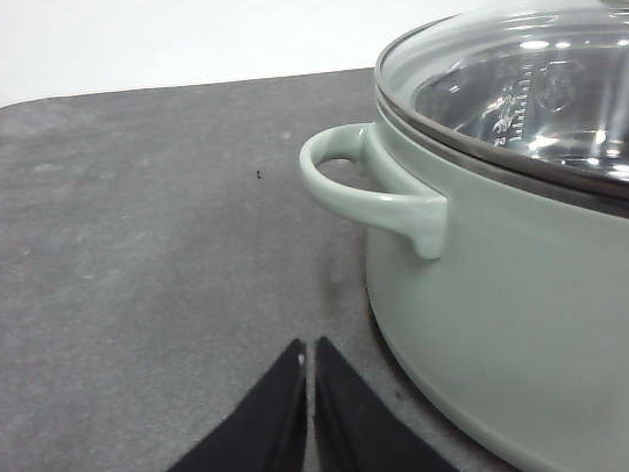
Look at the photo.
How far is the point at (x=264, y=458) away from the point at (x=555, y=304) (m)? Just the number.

0.11

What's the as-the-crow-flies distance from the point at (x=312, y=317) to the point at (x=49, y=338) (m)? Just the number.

0.16

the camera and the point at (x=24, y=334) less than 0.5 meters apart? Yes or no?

yes

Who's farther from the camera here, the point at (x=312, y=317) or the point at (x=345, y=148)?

point at (x=312, y=317)

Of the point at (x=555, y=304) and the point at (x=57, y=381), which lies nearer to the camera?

point at (x=555, y=304)

